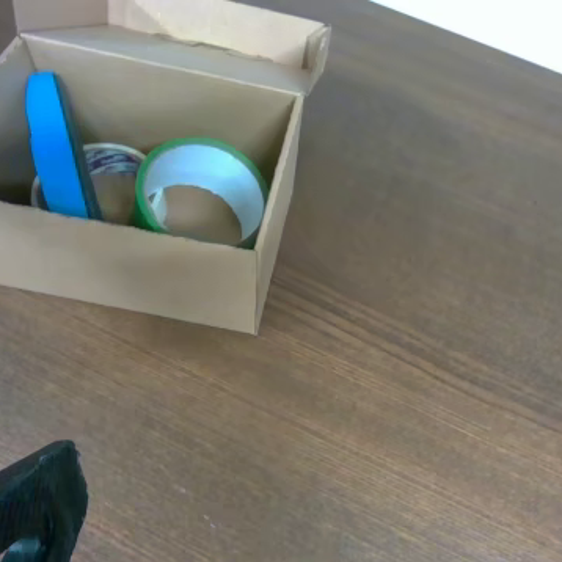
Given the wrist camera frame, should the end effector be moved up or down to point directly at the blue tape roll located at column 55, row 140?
up
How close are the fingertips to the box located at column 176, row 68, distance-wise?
317 mm
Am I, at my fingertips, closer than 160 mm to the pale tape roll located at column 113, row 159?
no
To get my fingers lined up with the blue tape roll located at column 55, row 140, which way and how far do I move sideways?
left 175 mm
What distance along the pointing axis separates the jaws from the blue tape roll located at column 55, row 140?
253 mm
